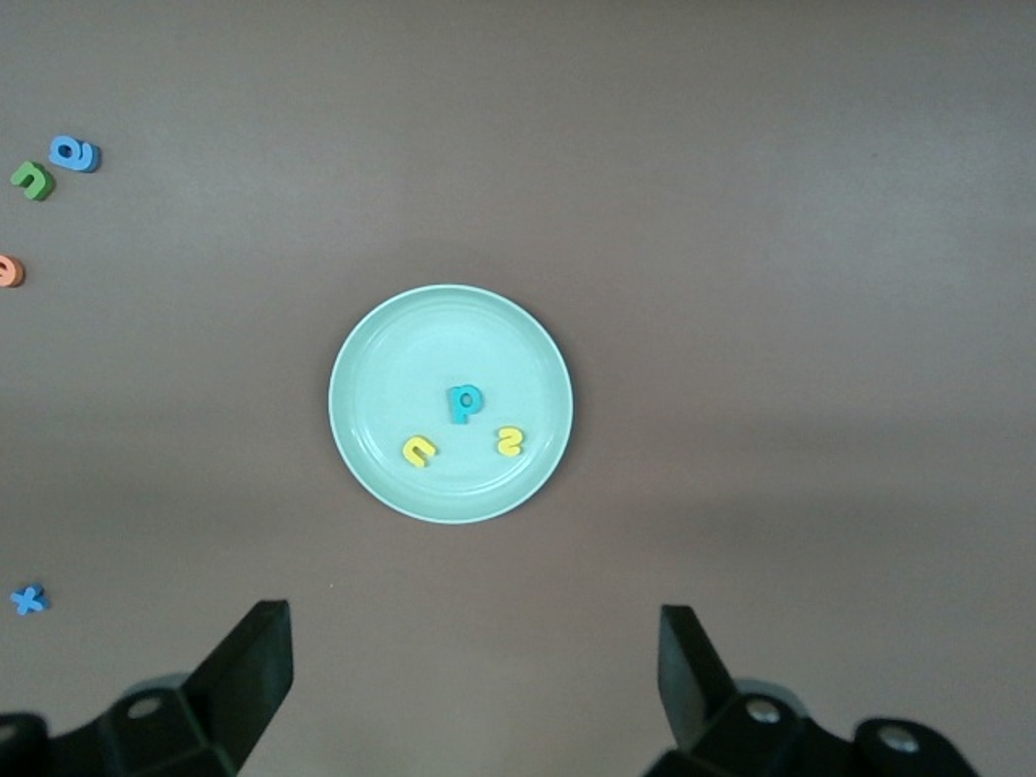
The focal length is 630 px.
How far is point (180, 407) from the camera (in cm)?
54.0
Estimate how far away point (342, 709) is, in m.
0.588
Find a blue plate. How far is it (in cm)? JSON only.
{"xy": [450, 387], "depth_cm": 52.6}
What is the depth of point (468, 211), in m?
0.508
